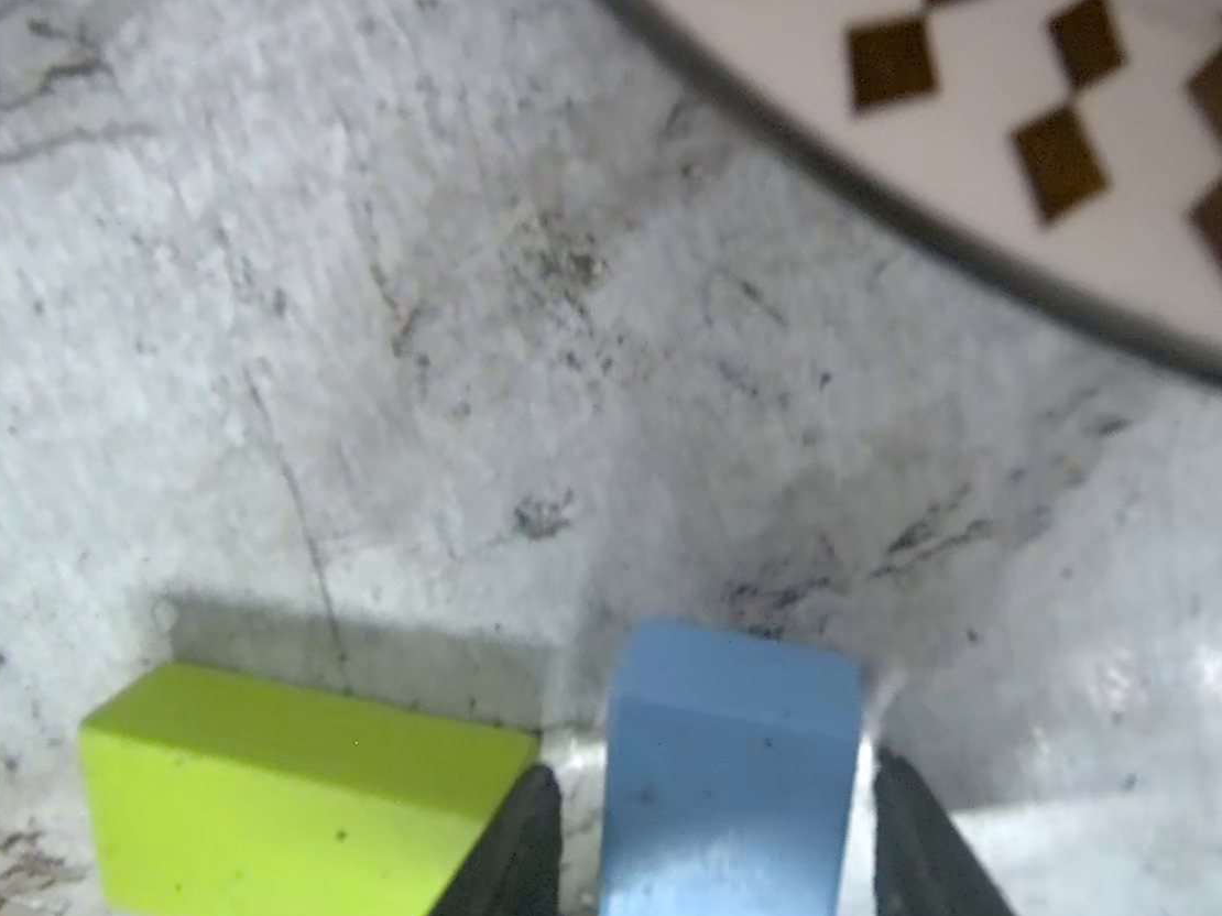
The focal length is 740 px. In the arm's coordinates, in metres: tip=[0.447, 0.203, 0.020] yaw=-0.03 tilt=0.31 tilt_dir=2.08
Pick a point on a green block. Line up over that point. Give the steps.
Green block: at (285, 804)
Spot straight below the gripper: (724, 813)
Gap right in the image ≈ -0.056 m
Gap up in the image ≈ 0.001 m
Image right, in the arm's axes = (cos(yaw), sin(yaw)) = (cos(-0.03), sin(-0.03)) = (1.000, -0.030)
Image up, in the arm's axes = (-sin(yaw), cos(yaw)) = (0.030, 1.000)
Move = gap right · image right + gap up · image up = -0.056 · (1.000, -0.030) + 0.001 · (0.030, 1.000) = (-0.056, 0.003) m
Goal = tip + move = (0.447, 0.203) + (-0.056, 0.003) = (0.391, 0.206) m
Length of the move = √((-0.056)² + 0.003²) = 0.056 m
Lined up to begin with (within 0.02 m)? 0.056 ≥ 0.02, so no
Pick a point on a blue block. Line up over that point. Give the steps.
Blue block: at (731, 701)
Spot straight below the gripper: (724, 813)
Gap right in the image ≈ 0.002 m
Gap up in the image ≈ 0.022 m
Image right, in the arm's axes = (cos(yaw), sin(yaw)) = (cos(-0.03), sin(-0.03)) = (1.000, -0.030)
Image up, in the arm's axes = (-sin(yaw), cos(yaw)) = (0.030, 1.000)
Move = gap right · image right + gap up · image up = 0.002 · (1.000, -0.030) + 0.022 · (0.030, 1.000) = (0.003, 0.022) m
Goal = tip + move = (0.447, 0.203) + (0.003, 0.022) = (0.450, 0.225) m
Length of the move = √(0.003² + 0.022²) = 0.022 m
Lined up to begin with (within 0.02 m)? 0.022 ≥ 0.02, so no
